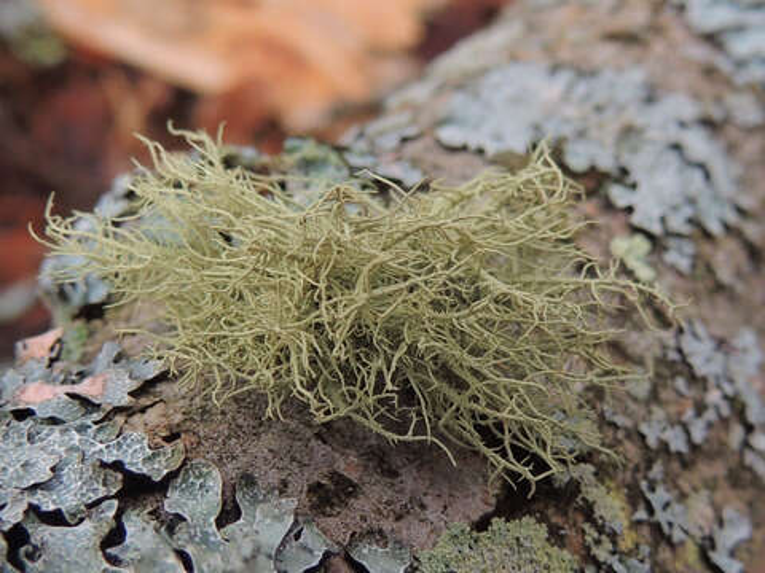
Between the beard lichen clump and the gray foliose lichen at <604, 139>, the nearer to the camera turns out to be the beard lichen clump.
The estimated length of the beard lichen clump is 5.9 centimetres.
Straight-line distance, the gray foliose lichen at <604, 139> to the beard lichen clump at <372, 301>: 5.8 centimetres.
